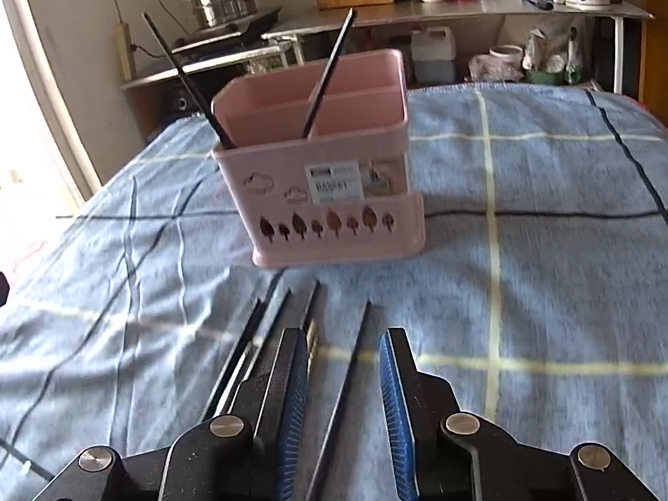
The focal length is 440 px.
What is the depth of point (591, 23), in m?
1.26
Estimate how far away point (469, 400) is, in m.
0.23
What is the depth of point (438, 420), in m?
0.08
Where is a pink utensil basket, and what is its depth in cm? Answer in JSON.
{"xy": [325, 198], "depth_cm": 32.2}
